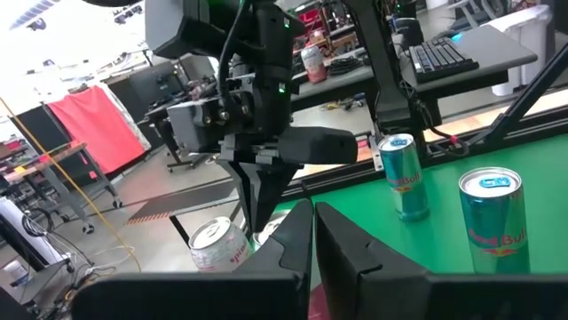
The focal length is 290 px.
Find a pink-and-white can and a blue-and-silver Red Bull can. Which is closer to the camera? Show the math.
Pink-and-white can: at (219, 245), depth ≈ 31.8 cm
Blue-and-silver Red Bull can: at (397, 147), depth ≈ 41.7 cm
Compare the depths: 31.8 < 41.7
Closer to the camera: pink-and-white can
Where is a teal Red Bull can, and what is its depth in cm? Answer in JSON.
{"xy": [492, 195], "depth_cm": 26.8}
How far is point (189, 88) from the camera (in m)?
4.117
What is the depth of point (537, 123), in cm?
53.6
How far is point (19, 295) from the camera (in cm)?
244.2
